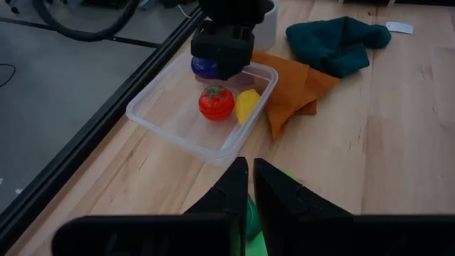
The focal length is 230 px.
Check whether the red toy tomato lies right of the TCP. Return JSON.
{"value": false}

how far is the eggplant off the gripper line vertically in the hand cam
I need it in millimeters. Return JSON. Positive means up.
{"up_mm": 27}

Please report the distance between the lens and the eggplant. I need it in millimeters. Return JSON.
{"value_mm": 330}

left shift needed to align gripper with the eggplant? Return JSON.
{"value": true}

